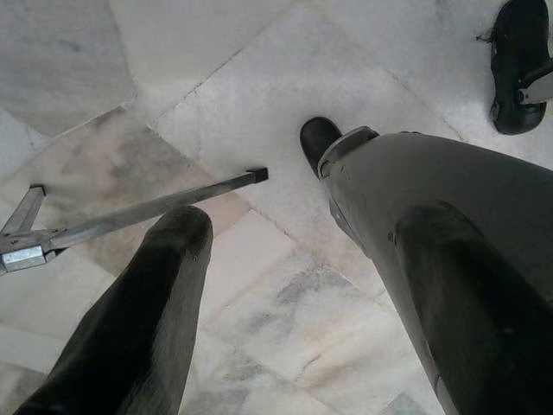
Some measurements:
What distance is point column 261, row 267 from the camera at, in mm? 644 millimeters.
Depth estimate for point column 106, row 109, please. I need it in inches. 22.2 inches.
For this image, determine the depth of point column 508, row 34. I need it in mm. 481 millimeters.
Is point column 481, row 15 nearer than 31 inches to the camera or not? Yes.
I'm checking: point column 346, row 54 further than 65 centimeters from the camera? No.
